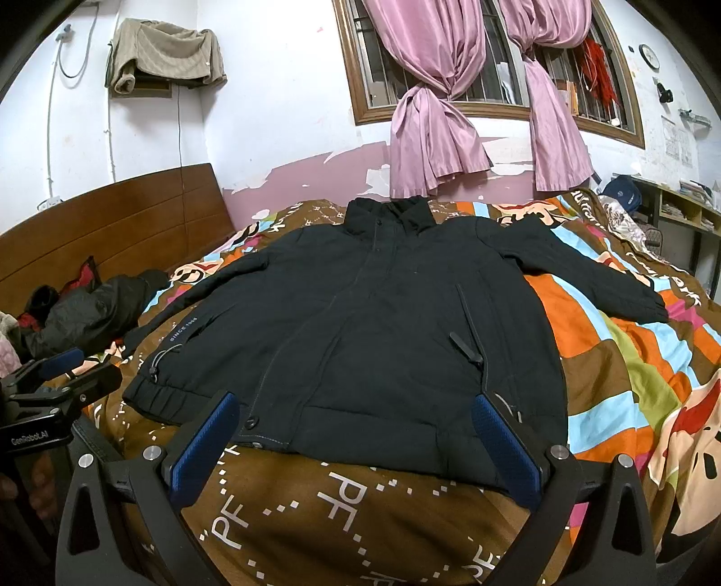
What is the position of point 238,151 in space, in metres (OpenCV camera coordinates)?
(-0.674, -0.933, 1.285)

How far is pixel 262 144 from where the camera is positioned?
4.102ft

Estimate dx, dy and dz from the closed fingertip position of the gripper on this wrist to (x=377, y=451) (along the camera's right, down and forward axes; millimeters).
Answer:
(13, 52, 35)

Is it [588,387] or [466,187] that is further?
[466,187]

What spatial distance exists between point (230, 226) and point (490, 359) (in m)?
1.600

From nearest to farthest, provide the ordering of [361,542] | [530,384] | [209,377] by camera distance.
[361,542] < [530,384] < [209,377]

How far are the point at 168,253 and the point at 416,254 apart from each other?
1084 mm

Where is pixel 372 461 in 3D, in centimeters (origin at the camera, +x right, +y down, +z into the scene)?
(1.1, 9.4, 16.0)

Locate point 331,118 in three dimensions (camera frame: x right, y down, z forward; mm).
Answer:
(-123, -980, 1136)

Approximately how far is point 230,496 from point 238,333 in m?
0.194

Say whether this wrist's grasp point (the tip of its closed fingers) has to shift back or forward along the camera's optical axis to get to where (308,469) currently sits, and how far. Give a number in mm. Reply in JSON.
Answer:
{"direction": "forward", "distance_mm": 28}

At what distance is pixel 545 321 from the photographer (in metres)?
0.270

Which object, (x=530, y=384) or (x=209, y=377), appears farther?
(x=209, y=377)

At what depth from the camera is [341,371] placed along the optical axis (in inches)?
8.65

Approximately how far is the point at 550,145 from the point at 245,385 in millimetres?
1507

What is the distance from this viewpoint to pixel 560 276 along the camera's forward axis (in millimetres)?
375

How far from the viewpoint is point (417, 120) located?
3.310 feet

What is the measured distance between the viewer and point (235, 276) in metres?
0.524

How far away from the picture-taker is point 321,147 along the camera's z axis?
1.224m

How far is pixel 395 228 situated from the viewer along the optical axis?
669 mm

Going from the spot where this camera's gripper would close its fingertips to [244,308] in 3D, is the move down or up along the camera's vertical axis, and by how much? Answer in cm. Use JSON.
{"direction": "up", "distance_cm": 4.4}

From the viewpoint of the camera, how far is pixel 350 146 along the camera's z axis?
1.199 metres

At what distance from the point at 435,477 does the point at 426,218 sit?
0.607 meters

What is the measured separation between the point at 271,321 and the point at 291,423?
0.167m

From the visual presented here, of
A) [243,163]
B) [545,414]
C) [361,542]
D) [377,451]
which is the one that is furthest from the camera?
[243,163]

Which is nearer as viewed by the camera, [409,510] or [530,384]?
[409,510]

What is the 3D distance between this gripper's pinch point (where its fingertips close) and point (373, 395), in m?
0.071
